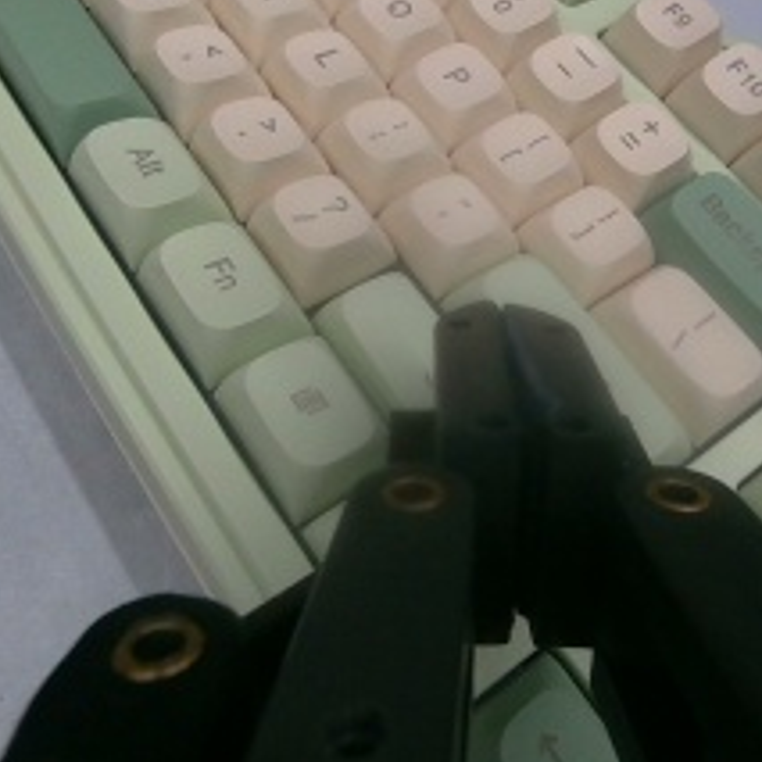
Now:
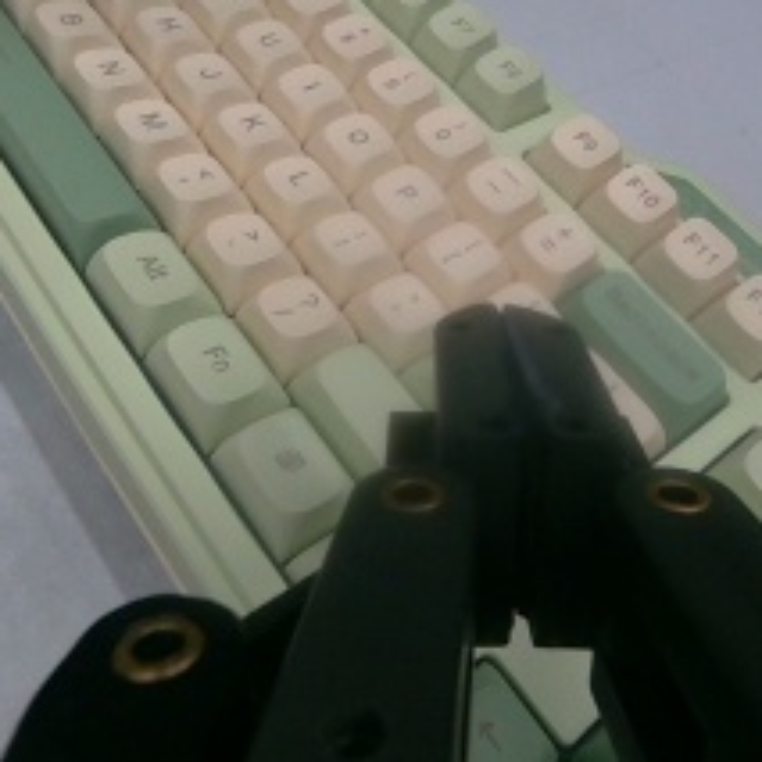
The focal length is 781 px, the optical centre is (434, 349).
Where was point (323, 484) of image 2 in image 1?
[347, 432]
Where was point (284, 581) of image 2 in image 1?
[299, 550]
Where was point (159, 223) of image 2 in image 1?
[156, 109]
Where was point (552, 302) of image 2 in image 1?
[633, 211]
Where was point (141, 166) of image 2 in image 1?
[135, 40]
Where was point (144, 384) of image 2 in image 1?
[136, 304]
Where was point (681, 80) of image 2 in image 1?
out of view
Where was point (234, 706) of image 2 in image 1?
on the gripper
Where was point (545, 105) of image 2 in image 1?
out of view
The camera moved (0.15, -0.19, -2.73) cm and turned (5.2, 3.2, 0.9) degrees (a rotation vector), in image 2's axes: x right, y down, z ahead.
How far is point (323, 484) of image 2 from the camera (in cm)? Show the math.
In image 1: (347, 432)
Lens distortion: small
Corrected for the turn = (347, 432) rotated by (-5.2, -3.2, -0.9) degrees = (303, 507)
Parallax in y = 507 − 484 = 23 px
Pixels from centre = 507 − 349 = 158 px
Depth = (focal length × move down − pixels from centre × move ahead) ÷ parallax = (781 × (-0.19) − 158 × (-2.73)) ÷ 23 = (-148.39 − (-431.34)) ÷ 23 = 282.95 ÷ 23 = 12.3 cm
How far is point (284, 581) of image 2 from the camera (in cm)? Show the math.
In image 1: (299, 550)
Lens distortion: small
Corrected for the turn = (299, 550) rotated by (-5.2, -3.2, -0.9) degrees = (253, 633)
Parallax in y = 633 − 581 = 52 px
Pixels from centre = 633 − 349 = 284 px
Depth = (focal length × move down − pixels from centre × move ahead) ÷ parallax = (781 × (-0.19) − 284 × (-2.73)) ÷ 52 = (-148.39 − (-775.32)) ÷ 52 = 626.93 ÷ 52 = 12.1 cm
